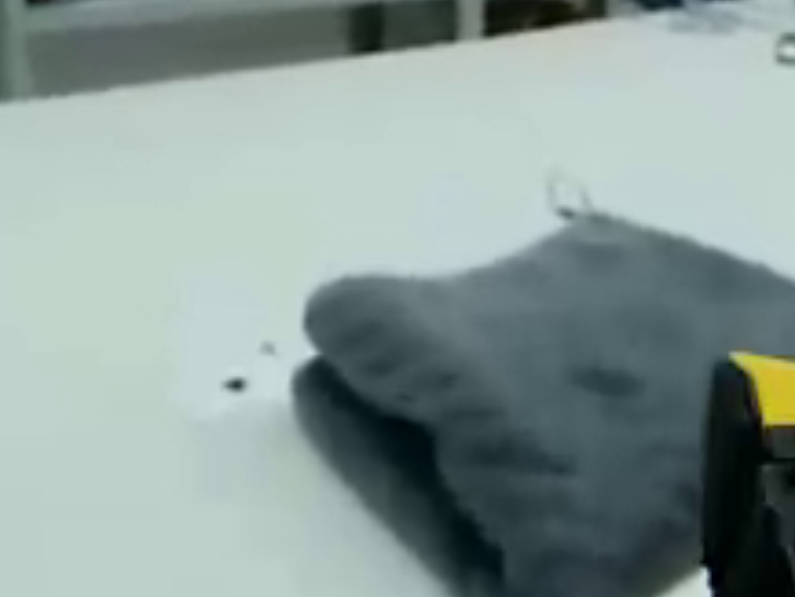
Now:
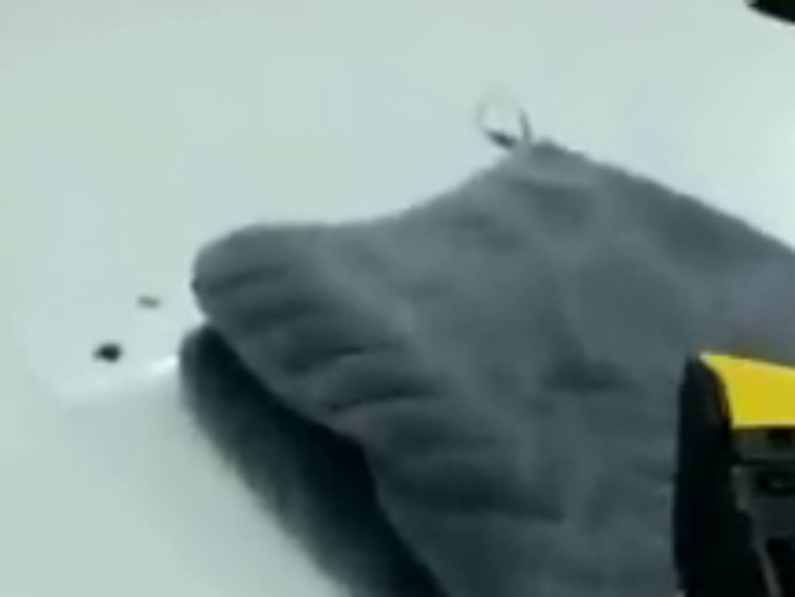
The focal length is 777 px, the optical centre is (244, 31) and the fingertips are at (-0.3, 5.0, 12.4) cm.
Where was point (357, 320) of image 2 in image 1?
[429, 341]
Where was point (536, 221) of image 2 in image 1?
[580, 270]
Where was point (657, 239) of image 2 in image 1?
[682, 281]
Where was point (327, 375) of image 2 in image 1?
[402, 376]
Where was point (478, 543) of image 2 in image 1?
[513, 497]
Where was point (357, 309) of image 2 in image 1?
[430, 333]
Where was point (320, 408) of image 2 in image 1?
[396, 401]
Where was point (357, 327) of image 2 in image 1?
[429, 346]
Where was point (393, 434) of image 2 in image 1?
[450, 418]
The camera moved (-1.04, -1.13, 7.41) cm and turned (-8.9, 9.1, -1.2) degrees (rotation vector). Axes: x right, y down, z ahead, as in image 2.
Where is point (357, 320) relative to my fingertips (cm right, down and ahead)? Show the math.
In image 1: (429, 341)
Lens distortion: too large to triangulate
Depth by eye ≈ 19.4 cm
Right of the camera ≈ 3.0 cm
Down from the camera ≈ 7.6 cm
From the fingertips = (right, down, depth) − fingertips = (3.0, 7.6, 19.4) − (-0.3, 5.0, 12.4) = (3.3, 2.6, 7.0) cm
If I closed now, would that point be between the fingertips? no
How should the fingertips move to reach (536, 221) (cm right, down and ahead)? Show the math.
In image 1: (580, 270)
Lens distortion: too large to triangulate
Depth by eye ≈ 25.5 cm
Right of the camera ≈ 10.3 cm
Down from the camera ≈ 6.7 cm
From the fingertips = (right, down, depth) − fingertips = (10.3, 6.7, 25.5) − (-0.3, 5.0, 12.4) = (10.6, 1.7, 13.1) cm
If I closed now, would that point be between the fingertips? no
